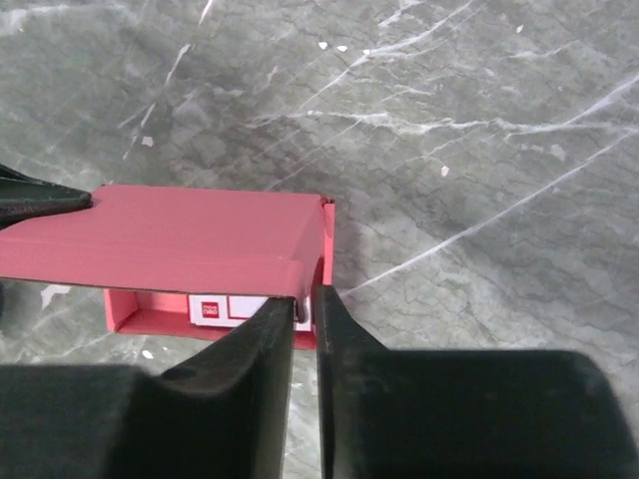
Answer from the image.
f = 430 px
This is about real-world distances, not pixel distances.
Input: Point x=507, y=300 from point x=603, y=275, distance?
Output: approximately 0.047 m
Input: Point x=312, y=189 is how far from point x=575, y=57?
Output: approximately 0.145 m
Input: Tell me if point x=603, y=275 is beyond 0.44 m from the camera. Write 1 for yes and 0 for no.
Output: 0
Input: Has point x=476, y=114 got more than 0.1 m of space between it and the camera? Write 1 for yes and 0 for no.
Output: 1
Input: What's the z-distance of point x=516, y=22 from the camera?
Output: approximately 0.206 m
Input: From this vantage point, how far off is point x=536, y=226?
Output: approximately 0.219 m
